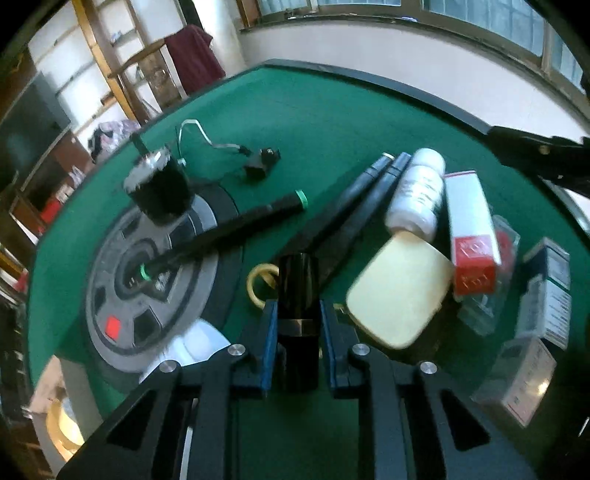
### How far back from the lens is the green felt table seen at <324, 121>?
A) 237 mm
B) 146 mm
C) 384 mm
A

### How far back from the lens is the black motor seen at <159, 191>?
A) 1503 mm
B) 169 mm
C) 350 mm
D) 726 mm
B

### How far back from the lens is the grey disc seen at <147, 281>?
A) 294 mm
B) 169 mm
B

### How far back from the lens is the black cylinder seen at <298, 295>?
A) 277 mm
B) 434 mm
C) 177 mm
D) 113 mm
D

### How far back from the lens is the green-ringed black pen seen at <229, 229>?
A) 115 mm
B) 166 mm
B

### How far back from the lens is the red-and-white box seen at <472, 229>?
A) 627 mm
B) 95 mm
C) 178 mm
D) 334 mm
B

